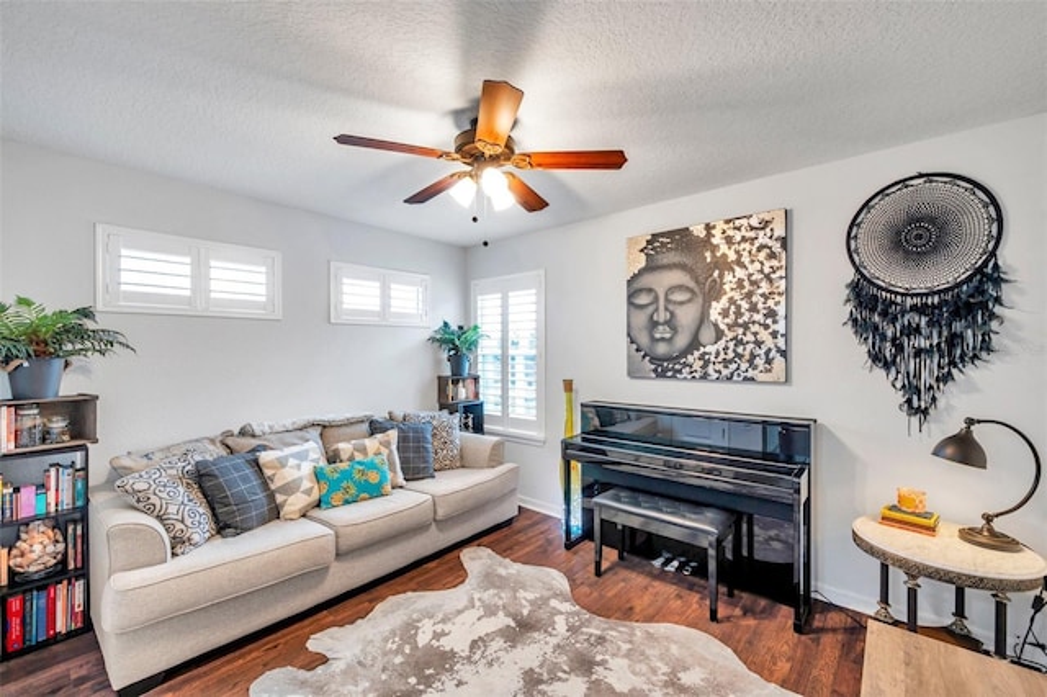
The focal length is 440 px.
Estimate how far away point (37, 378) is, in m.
2.25
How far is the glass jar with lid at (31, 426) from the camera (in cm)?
225.8
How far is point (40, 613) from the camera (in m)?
2.23
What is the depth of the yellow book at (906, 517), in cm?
226.6
